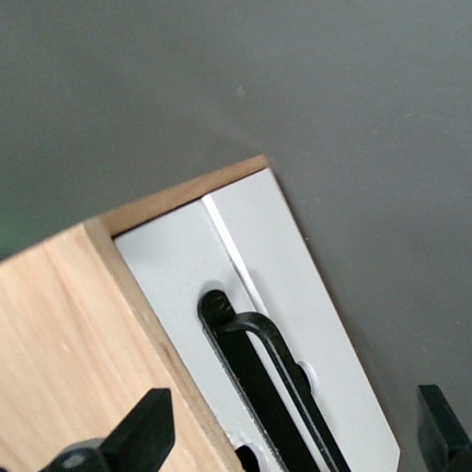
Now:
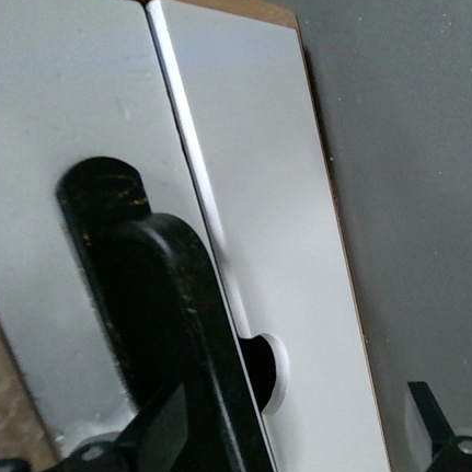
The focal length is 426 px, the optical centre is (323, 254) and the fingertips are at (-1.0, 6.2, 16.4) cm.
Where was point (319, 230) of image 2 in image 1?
[313, 289]
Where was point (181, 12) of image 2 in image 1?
[217, 195]
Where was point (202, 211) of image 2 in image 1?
[252, 301]
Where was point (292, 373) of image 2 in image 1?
[320, 381]
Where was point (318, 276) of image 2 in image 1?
[319, 318]
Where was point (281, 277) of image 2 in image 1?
[301, 325]
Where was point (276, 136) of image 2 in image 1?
[277, 241]
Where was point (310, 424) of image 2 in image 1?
[337, 411]
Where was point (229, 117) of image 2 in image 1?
[252, 242]
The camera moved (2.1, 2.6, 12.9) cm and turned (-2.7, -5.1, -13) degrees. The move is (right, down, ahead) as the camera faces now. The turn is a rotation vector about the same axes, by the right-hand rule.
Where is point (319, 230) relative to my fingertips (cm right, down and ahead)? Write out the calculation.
Same point in image 1: (313, 289)
Lens distortion: small
With the camera's turn undone = (313, 289) rotated by (2.7, 5.1, 13) degrees = (345, 270)
Parallax in y = 270 − 230 = 40 px
Pixels from centre = 270 − 254 = 16 px
Depth = (focal length × move down − pixels from centre × move ahead) ÷ parallax = (426 × 2.6 − 16 × 12.9) ÷ 40 = (1107.6 − 206.4) ÷ 40 = 901.2 ÷ 40 = 22.5 cm
Right of the camera = (x − centre x) × depth ÷ focal length = (319 − 323) × 22.5 ÷ 426 = -0.2 cm
Down from the camera = (y − centre y) × depth ÷ focal length = (230 − 254) × 22.5 ÷ 426 = -1.3 cm
From the fingertips = (right, down, depth) − fingertips = (-0.2, -1.3, 22.5) − (-1.0, 6.2, 16.4) = (0.8, -7.5, 6.1) cm
Between the fingers? no
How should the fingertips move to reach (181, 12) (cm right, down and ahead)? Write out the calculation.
Same point in image 1: (217, 195)
Lens distortion: small
With the camera's turn undone = (217, 195) rotated by (2.7, 5.1, 13) degrees = (273, 158)
Parallax in y = 158 − 12 = 146 px
Pixels from centre = 158 − 254 = -96 px
Depth = (focal length × move down − pixels from centre × move ahead) ÷ parallax = (426 × 2.6 − (-96) × 12.9) ÷ 146 = (1107.6 − (-1238.4)) ÷ 146 = 2346 ÷ 146 = 16.1 cm
Right of the camera ≈ -5.4 cm
Down from the camera ≈ -9.3 cm
From the fingertips = (right, down, depth) − fingertips = (-5.4, -9.3, 16.1) − (-1.0, 6.2, 16.4) = (-4.4, -15.5, -0.3) cm
Between the fingers? no
